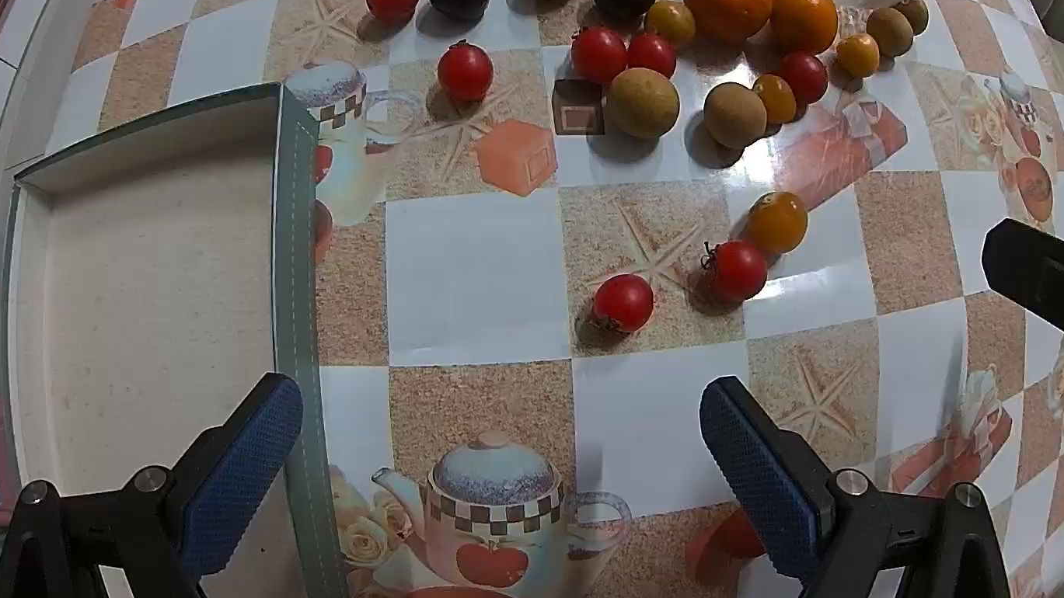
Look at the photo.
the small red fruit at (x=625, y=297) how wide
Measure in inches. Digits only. 0.8
